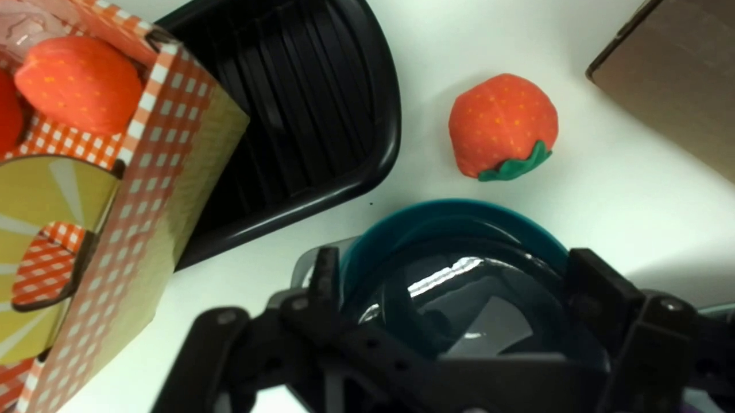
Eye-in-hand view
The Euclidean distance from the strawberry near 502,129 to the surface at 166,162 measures 15.2 centimetres.
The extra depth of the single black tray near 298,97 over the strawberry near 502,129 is 7.0 centimetres.
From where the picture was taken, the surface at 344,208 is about 26.9 centimetres away.
